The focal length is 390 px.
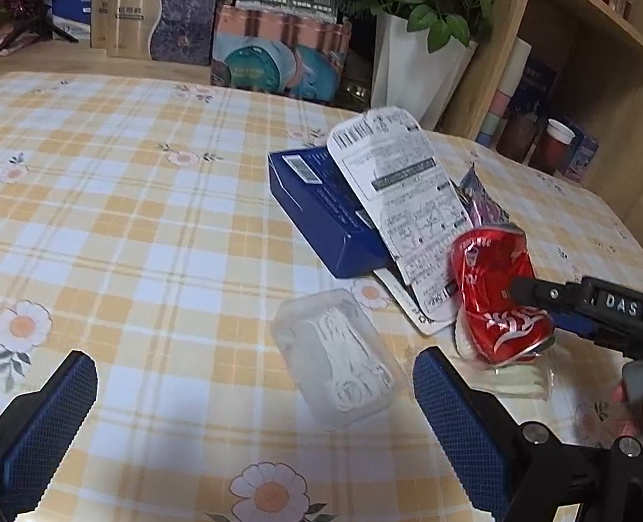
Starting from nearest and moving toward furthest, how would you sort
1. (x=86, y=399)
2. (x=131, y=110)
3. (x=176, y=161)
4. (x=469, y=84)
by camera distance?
(x=86, y=399) → (x=176, y=161) → (x=131, y=110) → (x=469, y=84)

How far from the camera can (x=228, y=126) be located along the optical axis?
428 millimetres

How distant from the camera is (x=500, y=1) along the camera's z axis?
1.617ft

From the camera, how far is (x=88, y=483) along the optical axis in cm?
14.1

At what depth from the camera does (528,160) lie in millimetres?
733

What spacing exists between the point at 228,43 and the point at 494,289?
482 mm

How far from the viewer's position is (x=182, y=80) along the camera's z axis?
1.904 feet

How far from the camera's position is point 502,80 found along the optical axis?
581mm

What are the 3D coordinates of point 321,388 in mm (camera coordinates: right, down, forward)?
(2, 75, 223)

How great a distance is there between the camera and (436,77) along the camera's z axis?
562 millimetres

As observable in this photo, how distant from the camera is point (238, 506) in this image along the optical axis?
160 mm

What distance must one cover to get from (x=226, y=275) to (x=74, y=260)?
108 mm

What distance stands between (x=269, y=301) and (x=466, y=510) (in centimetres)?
18.7

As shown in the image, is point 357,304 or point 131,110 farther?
point 131,110

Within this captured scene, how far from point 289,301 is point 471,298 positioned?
12.4cm

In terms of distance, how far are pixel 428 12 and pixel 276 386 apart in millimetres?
499

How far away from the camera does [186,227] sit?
0.29 m

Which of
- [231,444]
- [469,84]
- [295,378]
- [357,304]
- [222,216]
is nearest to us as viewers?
[231,444]

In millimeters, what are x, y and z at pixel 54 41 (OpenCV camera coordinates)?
(-593, -510, 644)

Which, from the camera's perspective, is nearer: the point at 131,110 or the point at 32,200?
the point at 32,200

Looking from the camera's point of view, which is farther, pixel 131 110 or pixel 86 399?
pixel 131 110

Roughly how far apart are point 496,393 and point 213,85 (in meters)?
0.55

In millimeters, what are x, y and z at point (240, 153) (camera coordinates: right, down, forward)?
(-82, -110, 387)
